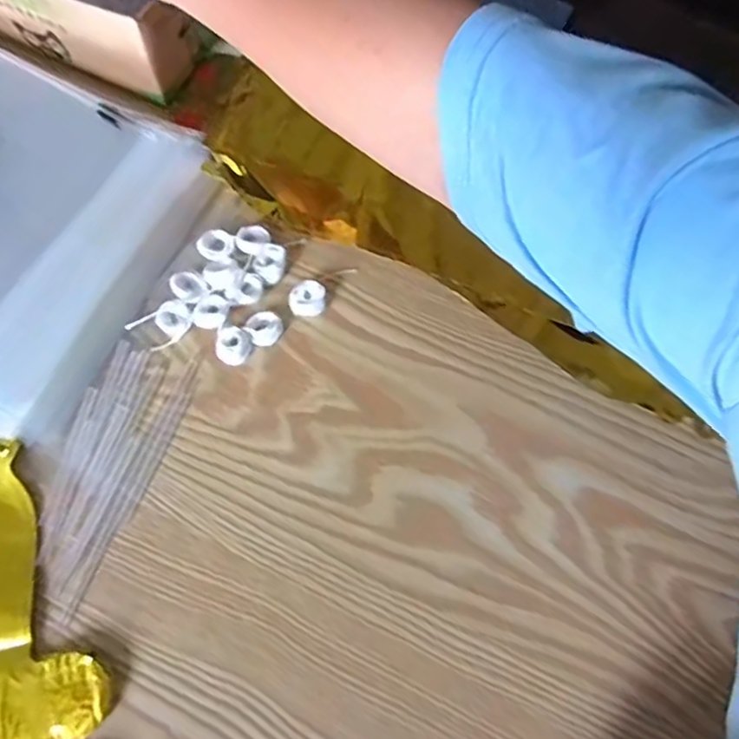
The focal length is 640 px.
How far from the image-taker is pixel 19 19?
42.8cm

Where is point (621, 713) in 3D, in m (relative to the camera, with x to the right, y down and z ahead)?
(0.129, 0.176, 0.327)

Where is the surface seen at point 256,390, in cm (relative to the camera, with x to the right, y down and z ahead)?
(-6.7, 1.3, 37.8)

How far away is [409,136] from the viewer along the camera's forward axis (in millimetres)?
289

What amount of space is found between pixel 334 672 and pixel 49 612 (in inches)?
6.00

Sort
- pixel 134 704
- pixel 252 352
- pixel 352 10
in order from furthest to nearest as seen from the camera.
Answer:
pixel 252 352
pixel 134 704
pixel 352 10

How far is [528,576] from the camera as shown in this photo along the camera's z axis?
1.140ft

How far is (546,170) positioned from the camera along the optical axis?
0.231m

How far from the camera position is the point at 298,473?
1.186ft

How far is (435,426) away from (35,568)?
23.1cm

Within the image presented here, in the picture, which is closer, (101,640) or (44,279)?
(101,640)

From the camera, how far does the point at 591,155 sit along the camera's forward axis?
0.221 meters

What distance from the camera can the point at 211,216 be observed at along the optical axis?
409 millimetres

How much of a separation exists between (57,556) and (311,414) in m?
0.157

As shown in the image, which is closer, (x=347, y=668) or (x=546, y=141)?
(x=546, y=141)

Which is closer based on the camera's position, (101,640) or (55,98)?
(101,640)

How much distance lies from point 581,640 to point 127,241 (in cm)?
35.3

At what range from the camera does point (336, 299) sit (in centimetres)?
39.8

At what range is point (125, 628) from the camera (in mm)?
335

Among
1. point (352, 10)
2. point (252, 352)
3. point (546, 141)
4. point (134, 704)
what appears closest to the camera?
point (546, 141)

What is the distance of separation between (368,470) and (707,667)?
0.206 metres

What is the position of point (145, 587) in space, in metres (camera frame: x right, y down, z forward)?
(-0.120, 0.117, 0.341)

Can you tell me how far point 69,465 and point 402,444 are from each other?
0.188 meters
